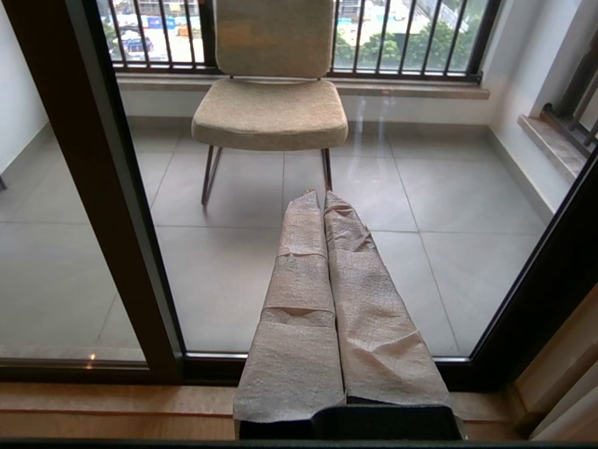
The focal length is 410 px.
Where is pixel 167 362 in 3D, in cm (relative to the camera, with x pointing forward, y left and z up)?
(105.6, 34.7, -36.7)

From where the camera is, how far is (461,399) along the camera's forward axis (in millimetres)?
1136

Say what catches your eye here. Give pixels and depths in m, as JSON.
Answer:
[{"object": "wooden sill", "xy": [43, 405], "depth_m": 1.049}]

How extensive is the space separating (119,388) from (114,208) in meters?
0.64

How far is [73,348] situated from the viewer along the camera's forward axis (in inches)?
46.55

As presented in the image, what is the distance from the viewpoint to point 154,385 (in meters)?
1.12

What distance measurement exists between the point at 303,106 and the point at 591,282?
1106mm

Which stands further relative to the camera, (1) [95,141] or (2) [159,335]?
(2) [159,335]

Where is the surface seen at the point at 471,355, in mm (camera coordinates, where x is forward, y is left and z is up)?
(1135, -482, -366)

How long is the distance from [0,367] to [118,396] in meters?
0.33

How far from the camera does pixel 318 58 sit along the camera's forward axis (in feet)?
5.49

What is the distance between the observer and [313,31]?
1.60 metres

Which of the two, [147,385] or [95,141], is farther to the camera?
[147,385]

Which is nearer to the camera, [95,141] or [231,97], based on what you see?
[95,141]

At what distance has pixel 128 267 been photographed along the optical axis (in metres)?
0.82

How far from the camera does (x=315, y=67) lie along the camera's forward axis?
169.5 cm

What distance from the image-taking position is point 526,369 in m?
1.01

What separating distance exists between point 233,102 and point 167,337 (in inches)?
37.74
